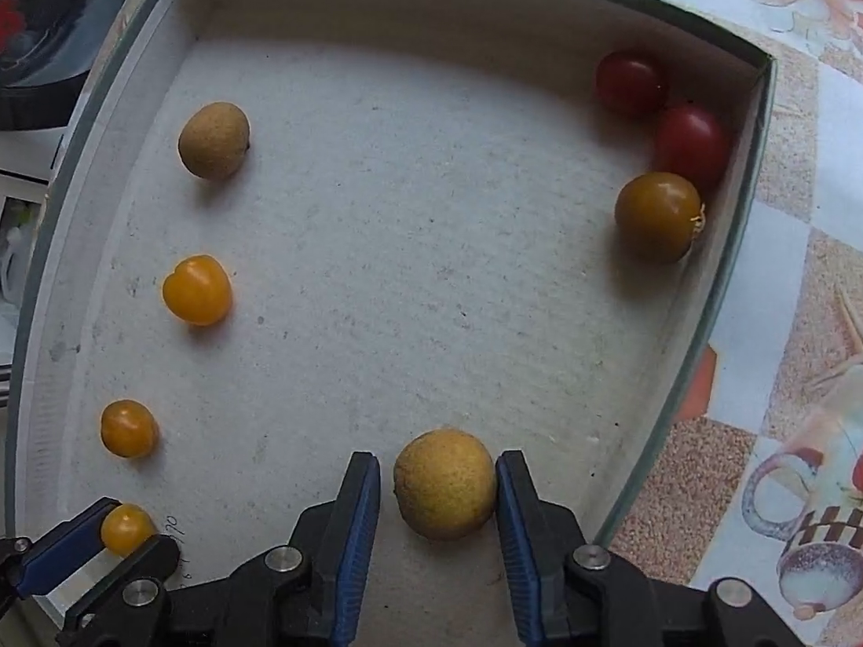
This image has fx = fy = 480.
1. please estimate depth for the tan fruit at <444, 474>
approximately 10.6 cm
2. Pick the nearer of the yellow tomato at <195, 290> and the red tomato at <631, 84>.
the red tomato
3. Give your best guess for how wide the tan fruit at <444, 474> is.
approximately 2.4 cm
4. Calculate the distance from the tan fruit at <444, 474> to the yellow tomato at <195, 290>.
approximately 9.1 cm
